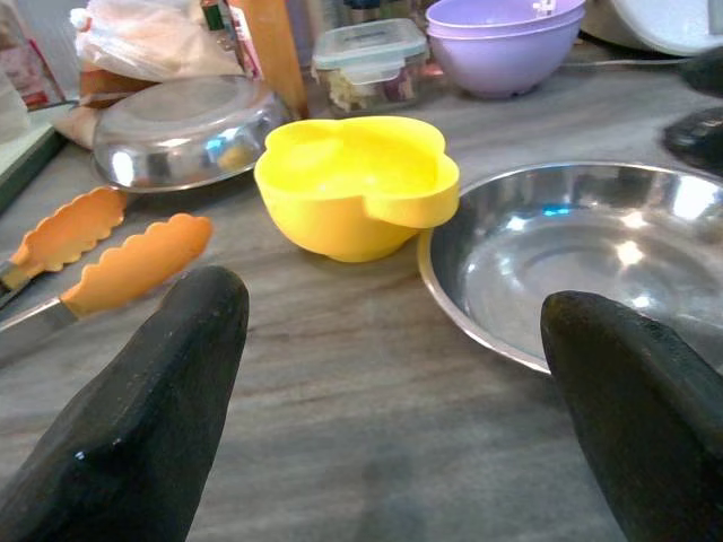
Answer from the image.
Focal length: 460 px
Seen from the camera, the surface at column 157, row 150 lies at a depth of 33 centimetres.
Seen from the camera, the surface at column 236, row 506 lies at a depth of 16 centimetres.
Seen from the camera, the surface at column 203, row 454 lies at a depth of 8 centimetres.
Seen from the camera, the surface at column 491, row 40 lies at a depth of 38 centimetres.
